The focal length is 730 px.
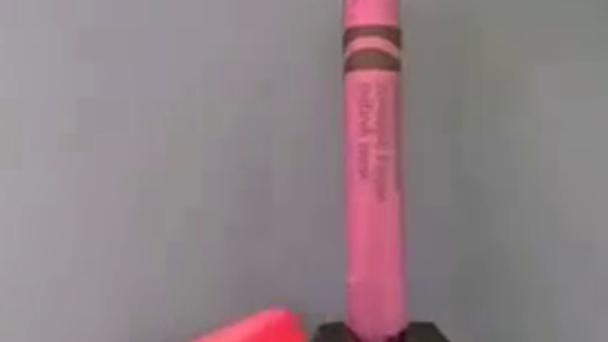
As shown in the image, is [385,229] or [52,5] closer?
[385,229]

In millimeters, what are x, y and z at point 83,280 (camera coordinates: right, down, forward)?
(-37, 19, 122)

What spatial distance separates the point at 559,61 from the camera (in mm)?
119

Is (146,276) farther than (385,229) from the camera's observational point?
Yes

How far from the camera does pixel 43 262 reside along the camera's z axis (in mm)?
123

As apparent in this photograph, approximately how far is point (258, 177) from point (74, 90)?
3.4cm

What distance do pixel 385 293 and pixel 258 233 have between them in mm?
29

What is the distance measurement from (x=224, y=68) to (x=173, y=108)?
0.43 inches

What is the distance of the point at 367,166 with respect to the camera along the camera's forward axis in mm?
102

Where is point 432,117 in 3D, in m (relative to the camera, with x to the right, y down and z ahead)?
(0.021, -0.008, 0.120)

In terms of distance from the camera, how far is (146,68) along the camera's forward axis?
0.12 meters

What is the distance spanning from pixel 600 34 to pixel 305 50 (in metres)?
0.05

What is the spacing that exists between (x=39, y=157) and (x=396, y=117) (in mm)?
61

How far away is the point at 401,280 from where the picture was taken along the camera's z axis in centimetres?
10.1

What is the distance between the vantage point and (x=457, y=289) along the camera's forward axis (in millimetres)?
118

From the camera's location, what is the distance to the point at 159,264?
0.12 metres

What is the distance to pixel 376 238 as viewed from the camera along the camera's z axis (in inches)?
3.95

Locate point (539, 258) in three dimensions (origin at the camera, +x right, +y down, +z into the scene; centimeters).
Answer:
(3.9, 1.4, 11.7)

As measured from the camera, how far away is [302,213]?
0.395ft

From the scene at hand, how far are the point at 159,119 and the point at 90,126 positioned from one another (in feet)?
0.04
